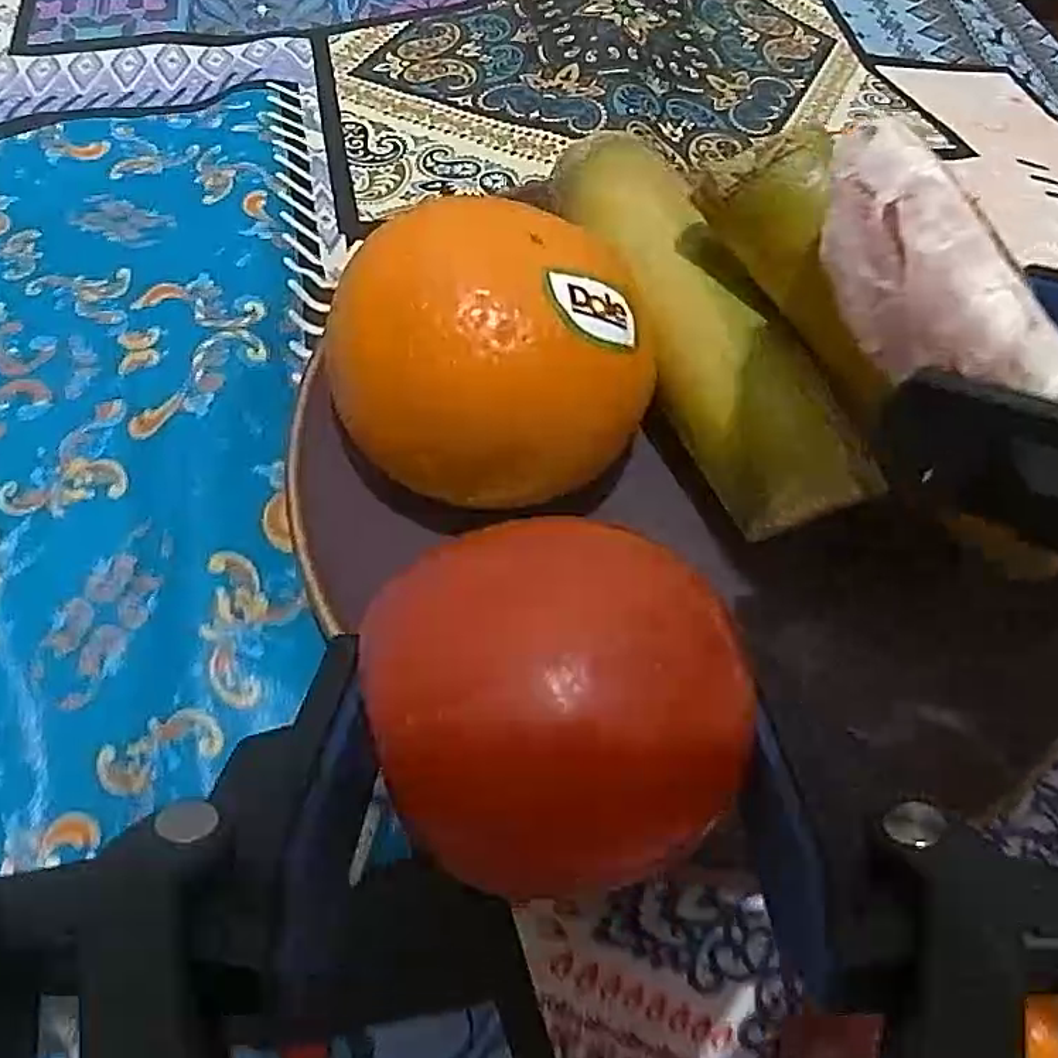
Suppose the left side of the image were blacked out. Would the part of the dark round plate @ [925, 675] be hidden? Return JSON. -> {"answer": "no"}
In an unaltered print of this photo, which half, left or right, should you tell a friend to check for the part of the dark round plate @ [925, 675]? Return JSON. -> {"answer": "right"}
